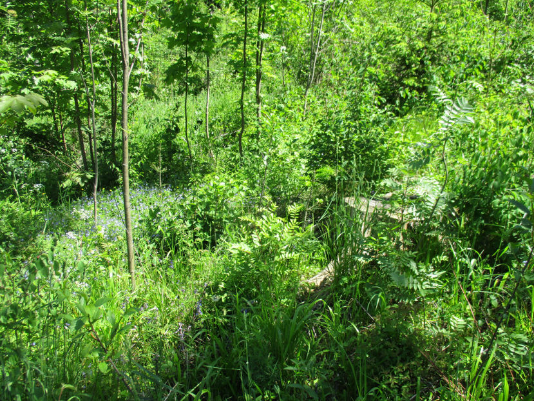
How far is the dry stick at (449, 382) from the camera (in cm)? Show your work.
Opposite edges: (417, 350), (464, 392)
Physical size ≈ 29.3 cm
Size in the image = sqrt((464 - 417)^2 + (392 - 350)^2) = 63 px
Focal length ≈ 330 px
Depth = focal length * physical size / size in the image = 330 * 29.3 / 63 = 153.5 cm
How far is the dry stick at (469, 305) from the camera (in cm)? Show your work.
Opposite edges: (454, 271), (481, 333)
Physical size ≈ 34.4 cm
Size in the image = sqrt((481 - 454)^2 + (333 - 271)^2) = 68 px
Depth = focal length * physical size / size in the image = 330 * 34.4 / 68 = 166.9 cm
